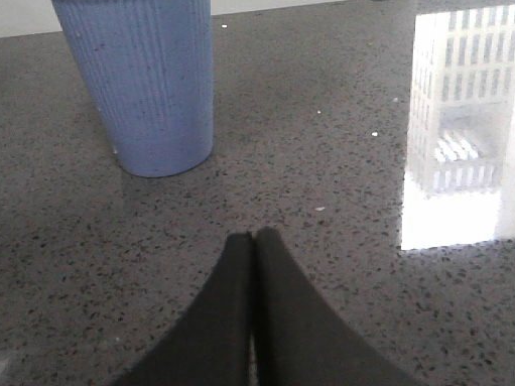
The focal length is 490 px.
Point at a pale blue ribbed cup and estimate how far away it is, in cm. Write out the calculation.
Pixel: (136, 63)
Opposite edges: (79, 68), (212, 64)
Size in pixels = sqrt((212 - 79)^2 + (68 - 64)^2) = 133 px
Physical size: about 6.6 cm
Distance from the camera = focal length * physical size / size in pixels = 490 * 6.6 / 133 = 24.3 cm
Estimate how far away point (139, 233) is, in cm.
23.2
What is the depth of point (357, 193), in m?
0.245
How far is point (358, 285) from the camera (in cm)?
19.3
